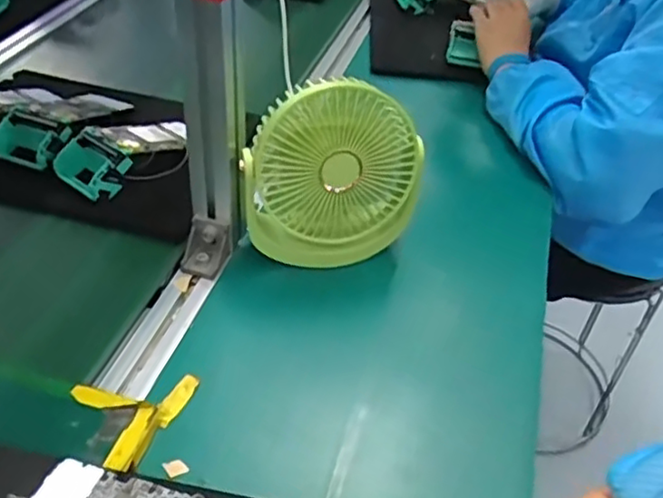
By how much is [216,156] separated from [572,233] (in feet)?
1.895

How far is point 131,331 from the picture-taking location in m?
0.576

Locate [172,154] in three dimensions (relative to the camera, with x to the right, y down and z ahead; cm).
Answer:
(-17.1, -10.2, 70.4)

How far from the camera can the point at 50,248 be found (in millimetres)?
656

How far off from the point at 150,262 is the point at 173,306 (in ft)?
0.227

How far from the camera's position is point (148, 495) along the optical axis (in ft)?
1.300

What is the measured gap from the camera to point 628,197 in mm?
772

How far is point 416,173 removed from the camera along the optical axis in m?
0.600

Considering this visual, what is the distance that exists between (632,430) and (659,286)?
0.414 meters

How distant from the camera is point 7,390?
48.6cm

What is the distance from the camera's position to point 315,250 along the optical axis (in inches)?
24.55

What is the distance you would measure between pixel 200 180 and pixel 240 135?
56mm

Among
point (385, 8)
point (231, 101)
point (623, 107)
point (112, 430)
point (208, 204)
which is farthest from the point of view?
point (385, 8)

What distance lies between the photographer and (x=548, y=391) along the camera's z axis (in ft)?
5.256

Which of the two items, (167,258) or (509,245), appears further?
(509,245)

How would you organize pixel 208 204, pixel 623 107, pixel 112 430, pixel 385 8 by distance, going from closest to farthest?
pixel 112 430 < pixel 208 204 < pixel 623 107 < pixel 385 8

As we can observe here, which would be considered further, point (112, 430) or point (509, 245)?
point (509, 245)

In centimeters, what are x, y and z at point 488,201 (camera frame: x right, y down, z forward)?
(18.9, -5.7, 80.0)

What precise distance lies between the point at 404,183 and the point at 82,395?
1.084 feet

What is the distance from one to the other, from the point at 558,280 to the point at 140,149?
0.687 meters

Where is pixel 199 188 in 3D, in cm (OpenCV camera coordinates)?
(-12.2, -5.6, 60.2)

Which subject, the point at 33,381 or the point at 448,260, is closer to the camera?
the point at 33,381

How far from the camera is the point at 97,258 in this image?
65.0 cm
